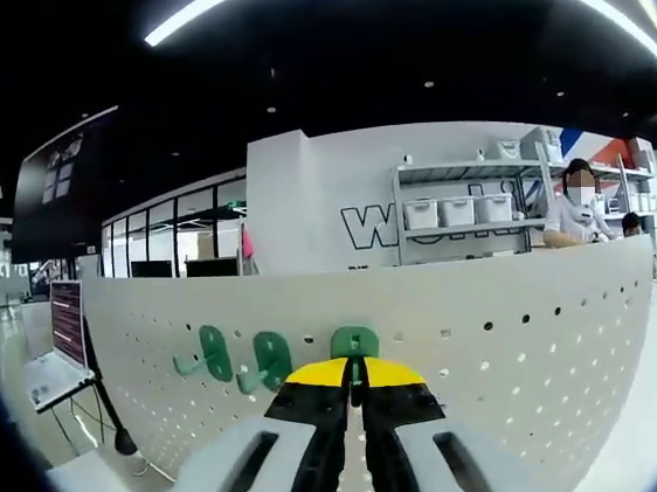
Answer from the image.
For this image, is the camera closer to the spot at column 396, row 194 or not, when compared with the pegboard at column 524, row 330?
No
For this image, is the camera closer to the spot at column 536, row 139 or not, when compared with the spot at column 205, row 413?
No
For this image, is the camera closer to the spot at column 346, row 260 or not, when compared with the spot at column 320, row 383?
No
For this image, is the camera closer to the spot at column 206, row 340 or not, when compared with the spot at column 334, row 191?
Yes
Report the point-to-point distance between the pegboard at column 524, row 330 and the spot at column 206, row 340. Measure in metres.
0.211
what is distance between the spot at column 320, row 383 and the spot at column 334, row 191
Measure in metres.
2.667
